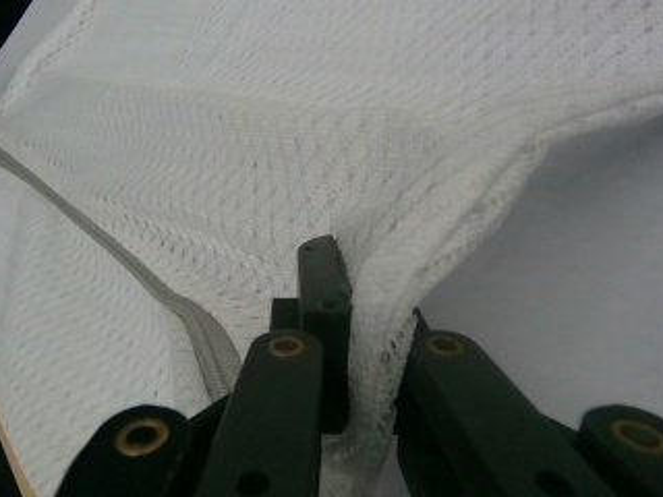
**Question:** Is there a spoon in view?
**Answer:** No, there isn't

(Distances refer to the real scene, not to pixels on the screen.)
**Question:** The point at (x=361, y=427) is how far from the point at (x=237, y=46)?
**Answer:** About 21.9 cm

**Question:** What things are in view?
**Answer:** White mesh fabric, grey zipper, black gripper, pale surface

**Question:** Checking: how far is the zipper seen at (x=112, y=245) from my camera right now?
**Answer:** About 20.6 cm

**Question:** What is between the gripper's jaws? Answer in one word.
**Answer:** Fabric

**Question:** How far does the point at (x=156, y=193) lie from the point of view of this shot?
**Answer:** About 20.2 cm

